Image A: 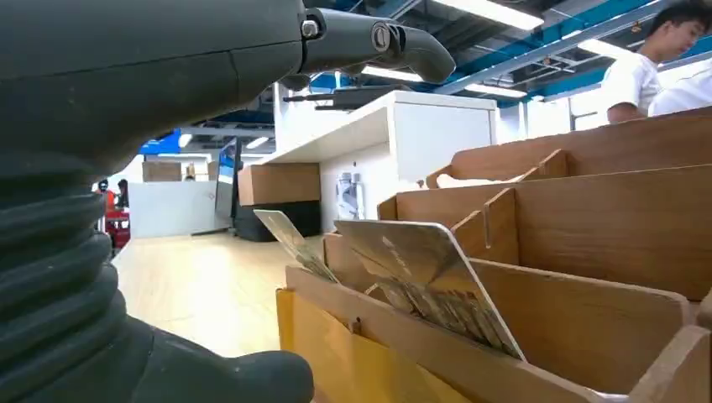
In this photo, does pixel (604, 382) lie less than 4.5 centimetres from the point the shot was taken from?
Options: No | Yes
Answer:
No
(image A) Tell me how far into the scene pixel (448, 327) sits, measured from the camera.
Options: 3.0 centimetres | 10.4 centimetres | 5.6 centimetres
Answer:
10.4 centimetres
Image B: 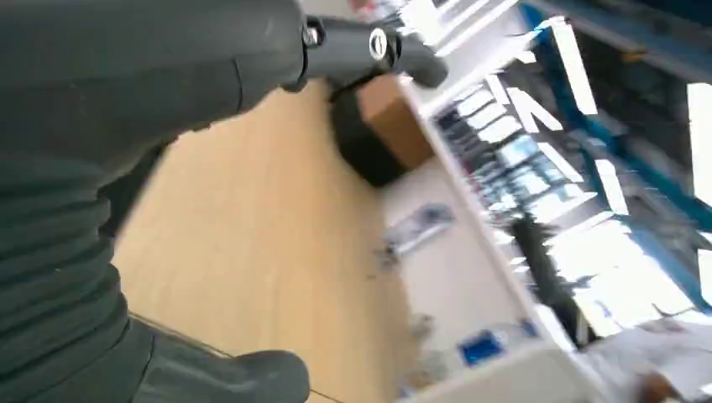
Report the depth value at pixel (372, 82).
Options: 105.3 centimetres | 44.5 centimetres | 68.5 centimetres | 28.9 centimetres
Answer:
105.3 centimetres
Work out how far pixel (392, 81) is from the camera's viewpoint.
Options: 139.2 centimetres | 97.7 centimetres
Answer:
97.7 centimetres
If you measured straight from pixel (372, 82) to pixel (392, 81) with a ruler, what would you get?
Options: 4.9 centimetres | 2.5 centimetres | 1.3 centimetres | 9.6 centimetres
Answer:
9.6 centimetres
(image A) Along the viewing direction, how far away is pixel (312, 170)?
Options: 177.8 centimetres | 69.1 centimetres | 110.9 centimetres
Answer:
110.9 centimetres
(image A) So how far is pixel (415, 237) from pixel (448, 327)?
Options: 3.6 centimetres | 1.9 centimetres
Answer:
3.6 centimetres
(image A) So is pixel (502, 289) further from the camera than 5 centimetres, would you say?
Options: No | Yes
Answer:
Yes
